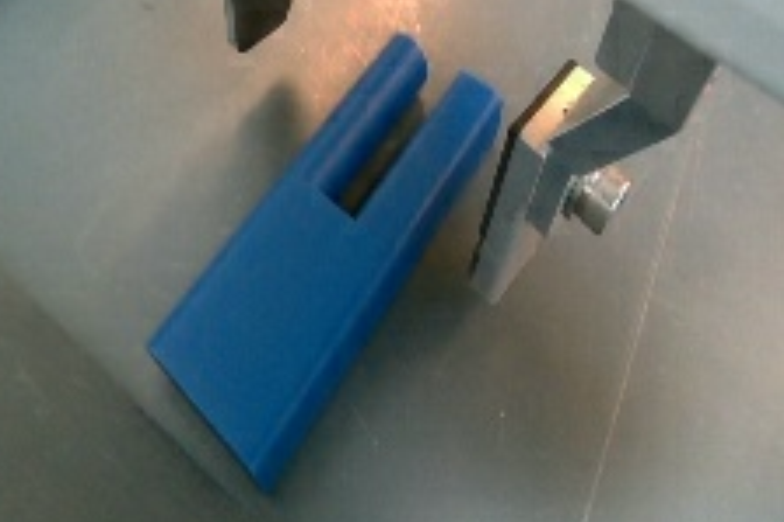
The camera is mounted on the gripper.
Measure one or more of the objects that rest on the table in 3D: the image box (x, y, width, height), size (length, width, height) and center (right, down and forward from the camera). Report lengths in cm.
1. blue plastic block: [150, 35, 350, 455]; [9.7, 3.8, 1.6]; [-1.3, -0.6, 14.4] cm

